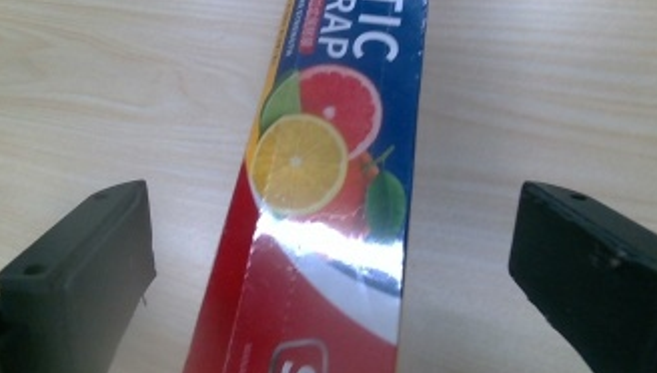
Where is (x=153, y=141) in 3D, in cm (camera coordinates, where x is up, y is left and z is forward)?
(2.1, 8.3, 19.9)

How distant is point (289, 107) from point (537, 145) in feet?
0.345

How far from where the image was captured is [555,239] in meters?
0.086

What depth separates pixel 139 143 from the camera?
0.199 metres

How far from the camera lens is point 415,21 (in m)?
0.140

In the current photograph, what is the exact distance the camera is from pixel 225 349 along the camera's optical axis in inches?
3.95

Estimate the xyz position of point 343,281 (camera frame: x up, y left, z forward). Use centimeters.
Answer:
(-2.3, -0.3, 10.6)

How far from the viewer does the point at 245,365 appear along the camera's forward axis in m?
0.098

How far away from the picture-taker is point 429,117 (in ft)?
0.615

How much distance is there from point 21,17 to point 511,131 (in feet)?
0.927

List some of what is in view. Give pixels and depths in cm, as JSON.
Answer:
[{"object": "box", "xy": [339, 135], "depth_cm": 12.4}]

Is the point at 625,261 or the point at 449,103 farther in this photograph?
the point at 449,103

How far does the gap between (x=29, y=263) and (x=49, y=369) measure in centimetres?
1.6

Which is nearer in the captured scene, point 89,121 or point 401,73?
point 401,73

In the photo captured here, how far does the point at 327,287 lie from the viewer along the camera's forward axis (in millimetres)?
105

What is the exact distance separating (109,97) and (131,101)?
14mm

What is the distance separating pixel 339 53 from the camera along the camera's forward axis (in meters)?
0.136

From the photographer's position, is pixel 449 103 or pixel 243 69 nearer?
pixel 449 103
